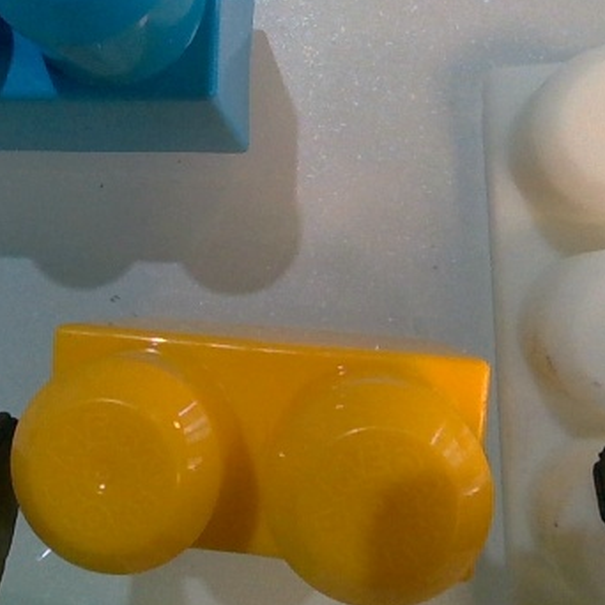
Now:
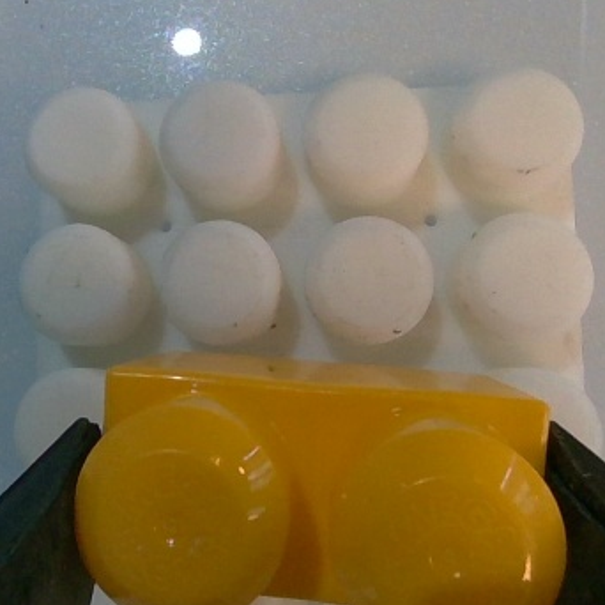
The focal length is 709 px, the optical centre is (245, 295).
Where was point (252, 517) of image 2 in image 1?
moved
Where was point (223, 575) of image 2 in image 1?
moved
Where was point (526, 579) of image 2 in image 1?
moved
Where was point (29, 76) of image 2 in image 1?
[424, 26]
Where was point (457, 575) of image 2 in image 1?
moved
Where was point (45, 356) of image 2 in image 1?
[502, 416]
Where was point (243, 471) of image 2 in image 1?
moved
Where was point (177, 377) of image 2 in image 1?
moved
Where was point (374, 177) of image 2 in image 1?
out of view
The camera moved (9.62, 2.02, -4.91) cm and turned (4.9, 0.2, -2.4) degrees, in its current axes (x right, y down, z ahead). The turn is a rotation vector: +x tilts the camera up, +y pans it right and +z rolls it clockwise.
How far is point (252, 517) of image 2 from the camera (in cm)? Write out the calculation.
In image 1: it moved, so can't triangulate
Estimated depth ≈ 8.0 cm
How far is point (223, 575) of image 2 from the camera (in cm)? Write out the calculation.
In image 1: it moved, so can't triangulate
Estimated depth ≈ 8.0 cm
